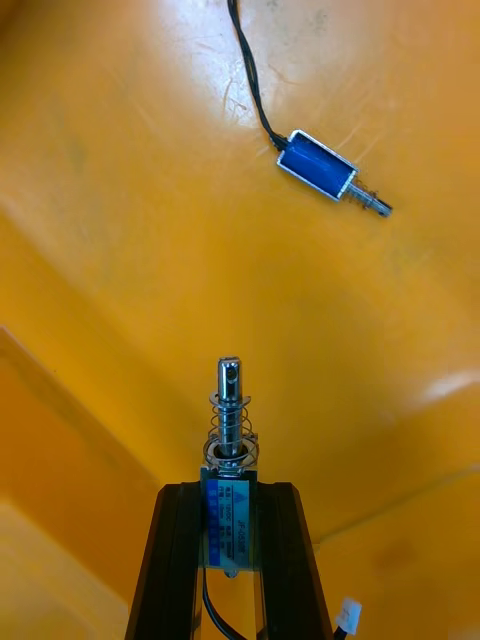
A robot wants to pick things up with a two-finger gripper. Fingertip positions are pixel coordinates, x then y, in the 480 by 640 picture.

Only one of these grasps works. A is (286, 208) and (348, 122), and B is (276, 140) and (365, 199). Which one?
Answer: A

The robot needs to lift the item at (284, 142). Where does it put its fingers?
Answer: [[301, 213], [354, 131]]

